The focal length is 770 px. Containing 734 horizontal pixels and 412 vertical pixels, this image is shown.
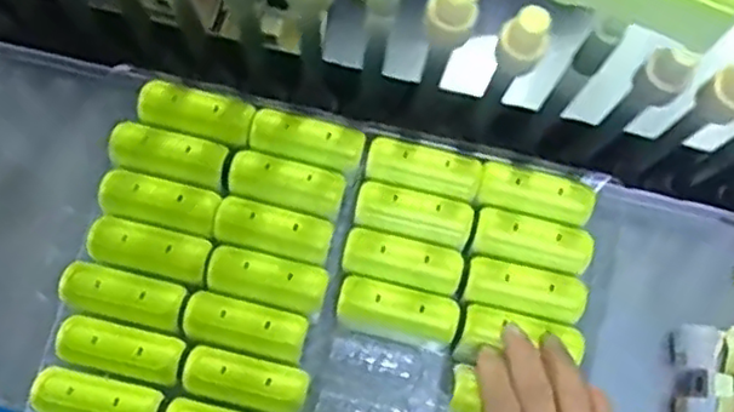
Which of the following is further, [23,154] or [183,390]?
[23,154]

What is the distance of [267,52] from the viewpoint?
52.2 centimetres

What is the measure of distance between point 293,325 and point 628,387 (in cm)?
25.0

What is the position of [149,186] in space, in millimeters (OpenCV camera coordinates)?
(-140, -13, 495)

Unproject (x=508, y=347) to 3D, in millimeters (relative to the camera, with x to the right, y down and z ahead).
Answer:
(86, 86, 469)

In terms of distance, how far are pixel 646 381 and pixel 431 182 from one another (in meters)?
0.215

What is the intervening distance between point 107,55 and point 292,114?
0.172m

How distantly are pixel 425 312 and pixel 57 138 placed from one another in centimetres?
31.9

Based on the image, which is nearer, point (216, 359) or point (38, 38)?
point (216, 359)

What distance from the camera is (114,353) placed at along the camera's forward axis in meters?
0.471

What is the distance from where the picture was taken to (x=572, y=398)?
445 millimetres

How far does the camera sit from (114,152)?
0.505m

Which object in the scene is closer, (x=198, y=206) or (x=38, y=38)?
(x=198, y=206)

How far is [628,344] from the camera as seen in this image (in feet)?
1.826

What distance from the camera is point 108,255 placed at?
489 mm

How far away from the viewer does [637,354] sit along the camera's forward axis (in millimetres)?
553

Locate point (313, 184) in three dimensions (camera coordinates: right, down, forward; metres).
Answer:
(-0.036, -0.014, 0.505)

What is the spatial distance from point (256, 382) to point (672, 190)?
32.3cm

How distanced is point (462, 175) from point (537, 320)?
0.348ft

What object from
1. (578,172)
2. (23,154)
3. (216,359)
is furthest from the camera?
(23,154)

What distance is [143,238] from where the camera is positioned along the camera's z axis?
1.590ft

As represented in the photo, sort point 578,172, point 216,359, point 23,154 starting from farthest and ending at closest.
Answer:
point 23,154
point 578,172
point 216,359

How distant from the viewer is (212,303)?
484 millimetres
